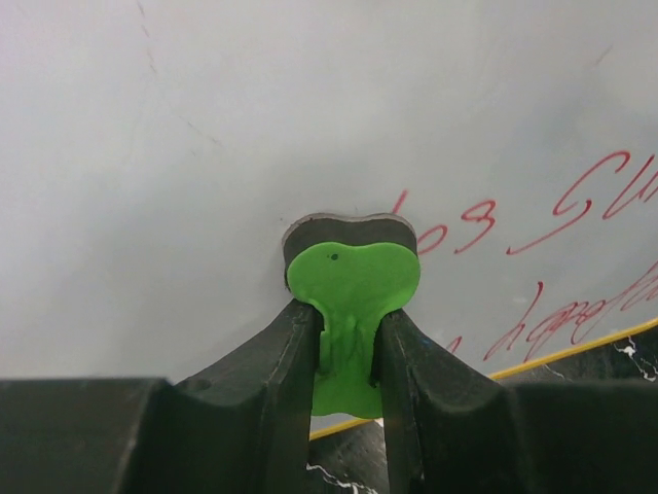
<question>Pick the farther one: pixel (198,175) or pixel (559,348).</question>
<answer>Pixel (559,348).</answer>
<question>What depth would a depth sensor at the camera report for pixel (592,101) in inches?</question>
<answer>4.8 inches.</answer>
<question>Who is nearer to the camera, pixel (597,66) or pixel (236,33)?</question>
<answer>Pixel (236,33).</answer>
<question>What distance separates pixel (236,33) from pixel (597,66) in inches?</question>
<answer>3.7 inches.</answer>
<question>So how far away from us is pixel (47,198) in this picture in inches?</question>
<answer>4.2 inches.</answer>
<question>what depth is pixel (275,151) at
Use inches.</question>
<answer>4.4 inches.</answer>
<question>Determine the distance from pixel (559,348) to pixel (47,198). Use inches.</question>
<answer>9.3 inches.</answer>
